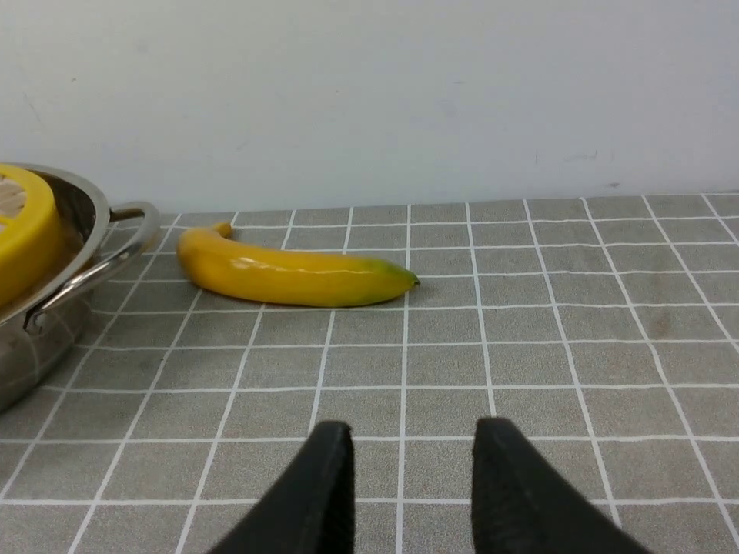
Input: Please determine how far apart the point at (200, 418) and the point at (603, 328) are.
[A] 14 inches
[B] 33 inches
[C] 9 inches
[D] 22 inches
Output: [C] 9 inches
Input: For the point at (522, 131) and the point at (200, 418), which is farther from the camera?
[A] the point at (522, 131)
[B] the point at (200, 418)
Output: [A] the point at (522, 131)
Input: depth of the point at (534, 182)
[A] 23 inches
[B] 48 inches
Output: [A] 23 inches
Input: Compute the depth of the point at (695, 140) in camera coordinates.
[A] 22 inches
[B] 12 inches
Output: [A] 22 inches
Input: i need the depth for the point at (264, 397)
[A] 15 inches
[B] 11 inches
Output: [A] 15 inches
